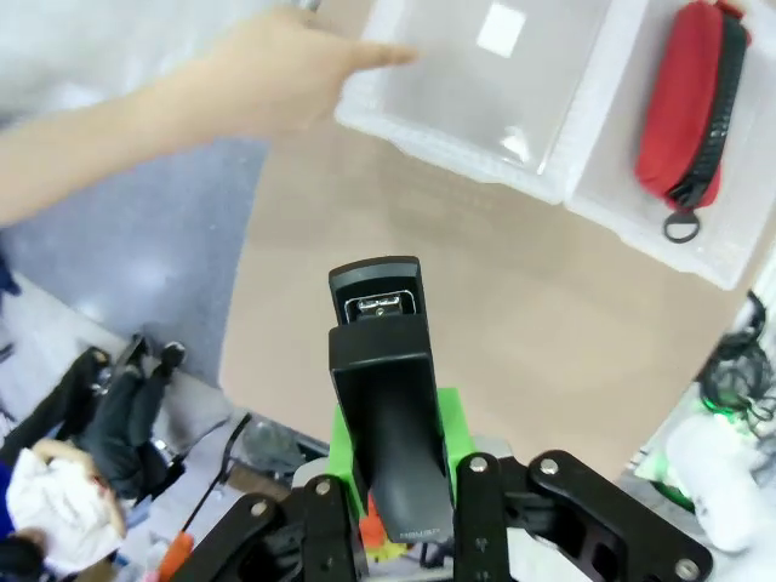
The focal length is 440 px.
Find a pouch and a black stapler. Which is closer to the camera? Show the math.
Pouch: at (691, 104), depth ≈ 29.1 cm
Black stapler: at (382, 388), depth ≈ 11.2 cm
Comparison: 11.2 < 29.1
Closer: black stapler
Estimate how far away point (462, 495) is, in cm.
9.2
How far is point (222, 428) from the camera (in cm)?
149.7
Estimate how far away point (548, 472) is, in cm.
9.6
